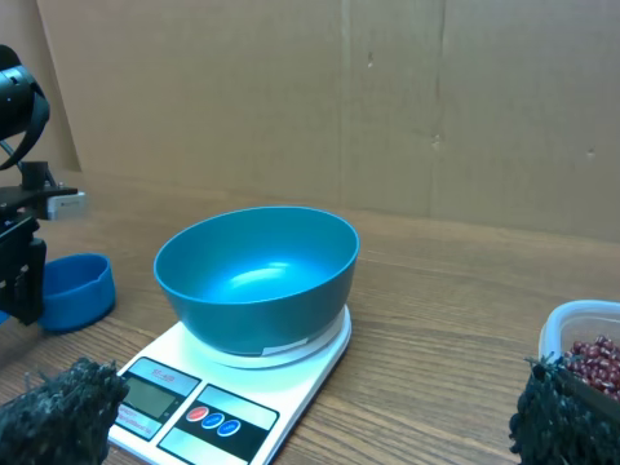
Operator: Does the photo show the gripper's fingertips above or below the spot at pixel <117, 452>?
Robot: Above
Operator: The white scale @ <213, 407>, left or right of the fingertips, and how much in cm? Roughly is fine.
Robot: Left: 8 cm
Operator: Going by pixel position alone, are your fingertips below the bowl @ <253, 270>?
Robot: Yes
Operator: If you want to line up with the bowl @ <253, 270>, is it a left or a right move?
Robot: Left
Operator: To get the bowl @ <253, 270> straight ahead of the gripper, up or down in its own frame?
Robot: Down
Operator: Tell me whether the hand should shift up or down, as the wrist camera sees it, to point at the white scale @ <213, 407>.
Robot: Down
